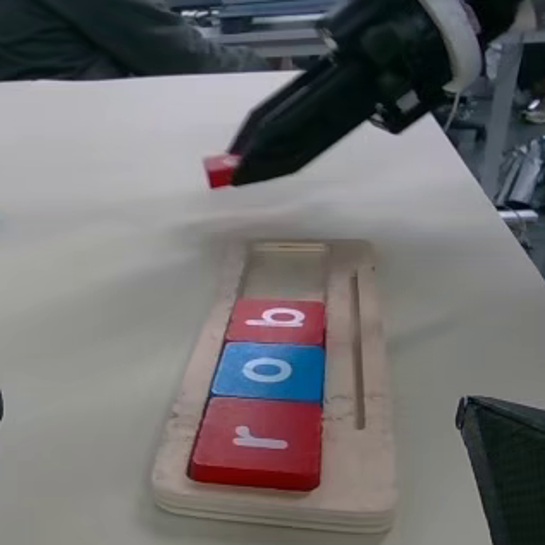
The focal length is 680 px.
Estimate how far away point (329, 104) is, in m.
0.278
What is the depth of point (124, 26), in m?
1.057
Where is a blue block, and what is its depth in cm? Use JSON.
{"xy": [257, 370], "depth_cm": 19.2}
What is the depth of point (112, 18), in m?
1.054
